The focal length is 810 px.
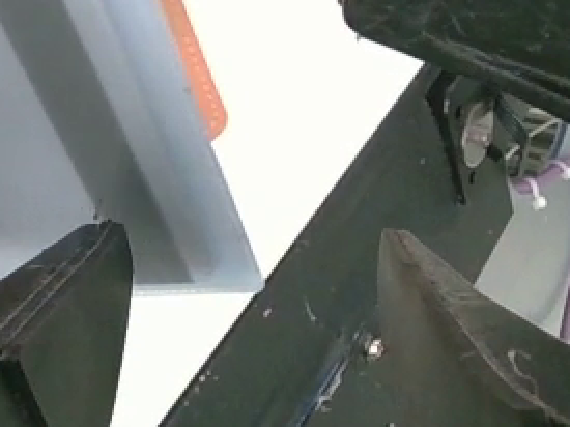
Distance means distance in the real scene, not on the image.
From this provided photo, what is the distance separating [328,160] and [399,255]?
163 mm

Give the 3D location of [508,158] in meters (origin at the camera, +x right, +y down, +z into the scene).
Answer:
(0.112, -0.028, 0.408)

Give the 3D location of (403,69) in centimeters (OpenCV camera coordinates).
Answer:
(4.5, -5.5, 30.8)

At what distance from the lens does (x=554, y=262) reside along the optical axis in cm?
51.5

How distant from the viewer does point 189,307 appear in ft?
0.801

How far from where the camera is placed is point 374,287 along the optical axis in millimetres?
332

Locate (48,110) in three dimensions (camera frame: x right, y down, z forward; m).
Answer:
(-0.039, -0.017, 0.133)

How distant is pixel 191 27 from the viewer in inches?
8.23

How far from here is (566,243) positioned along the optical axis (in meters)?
0.527

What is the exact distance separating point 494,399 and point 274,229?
0.644 feet

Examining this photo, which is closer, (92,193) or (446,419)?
(446,419)

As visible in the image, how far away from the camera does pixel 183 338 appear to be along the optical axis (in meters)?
0.245

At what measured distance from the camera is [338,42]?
0.271 meters

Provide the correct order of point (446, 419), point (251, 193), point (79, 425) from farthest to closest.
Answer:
point (251, 193) → point (79, 425) → point (446, 419)

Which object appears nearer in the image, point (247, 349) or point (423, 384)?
point (423, 384)

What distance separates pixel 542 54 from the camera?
0.114m

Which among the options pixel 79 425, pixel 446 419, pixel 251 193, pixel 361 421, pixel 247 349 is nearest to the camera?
pixel 446 419

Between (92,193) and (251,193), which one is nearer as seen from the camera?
(92,193)

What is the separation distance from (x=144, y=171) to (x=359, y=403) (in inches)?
9.04

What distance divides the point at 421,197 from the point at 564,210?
19.8 cm

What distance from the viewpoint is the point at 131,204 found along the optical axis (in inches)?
5.66

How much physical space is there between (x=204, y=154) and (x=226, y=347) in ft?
0.466

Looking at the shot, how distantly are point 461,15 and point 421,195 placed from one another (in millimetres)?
237
